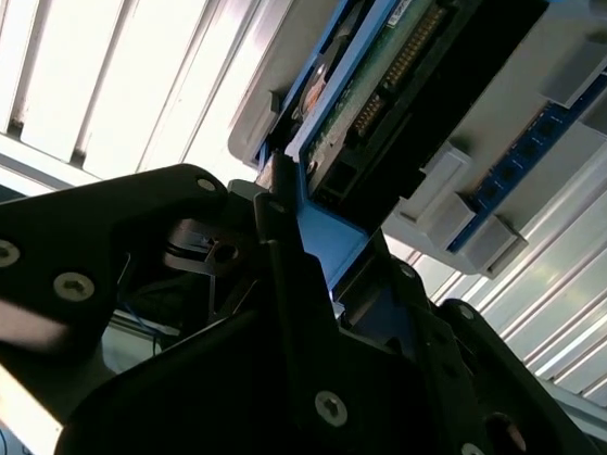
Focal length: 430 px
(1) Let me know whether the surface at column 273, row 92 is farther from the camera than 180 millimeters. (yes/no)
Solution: Yes.
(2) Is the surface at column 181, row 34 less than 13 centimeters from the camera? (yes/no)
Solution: No.
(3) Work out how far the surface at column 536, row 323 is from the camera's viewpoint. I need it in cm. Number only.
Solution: 36
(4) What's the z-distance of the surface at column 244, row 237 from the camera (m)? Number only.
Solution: 0.10
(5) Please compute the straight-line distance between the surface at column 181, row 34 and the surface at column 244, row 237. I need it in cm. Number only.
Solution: 18
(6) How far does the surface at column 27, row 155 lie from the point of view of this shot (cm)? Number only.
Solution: 27
